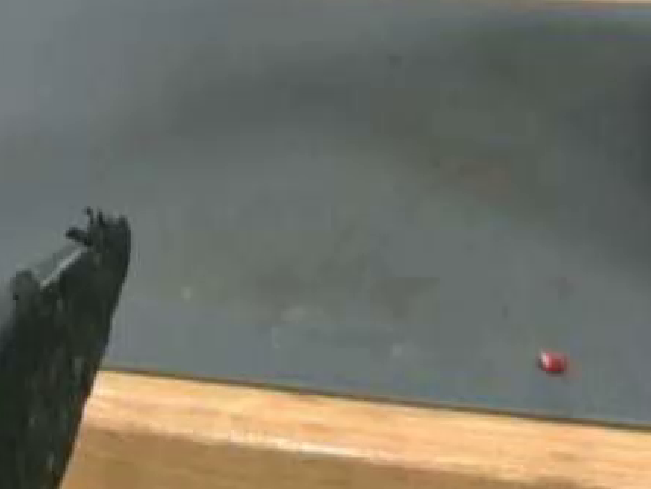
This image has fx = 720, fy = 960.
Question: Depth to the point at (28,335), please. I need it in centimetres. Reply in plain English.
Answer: Its depth is about 9.7 centimetres.

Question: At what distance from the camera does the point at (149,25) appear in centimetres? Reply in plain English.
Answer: I'd estimate 49.4 centimetres.

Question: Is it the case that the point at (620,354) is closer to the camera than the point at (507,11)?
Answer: Yes.

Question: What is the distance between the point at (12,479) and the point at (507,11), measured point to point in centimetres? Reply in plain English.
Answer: ~46.1 centimetres

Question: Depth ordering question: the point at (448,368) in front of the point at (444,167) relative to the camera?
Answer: Yes.

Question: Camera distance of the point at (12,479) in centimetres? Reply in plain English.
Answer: The camera is 9.2 centimetres from the point at (12,479).

